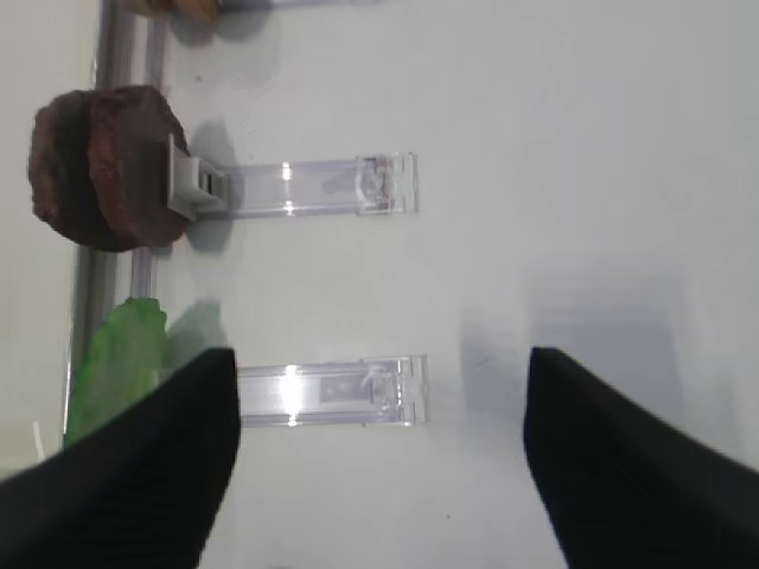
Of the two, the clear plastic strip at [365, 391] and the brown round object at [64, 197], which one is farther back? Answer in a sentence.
Comparing how far the clear plastic strip at [365, 391] and the brown round object at [64, 197] are from the camera, the farther is the clear plastic strip.

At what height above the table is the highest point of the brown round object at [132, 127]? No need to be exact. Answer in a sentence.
Measured up from the table, the highest point of the brown round object at [132, 127] is at 9 cm.

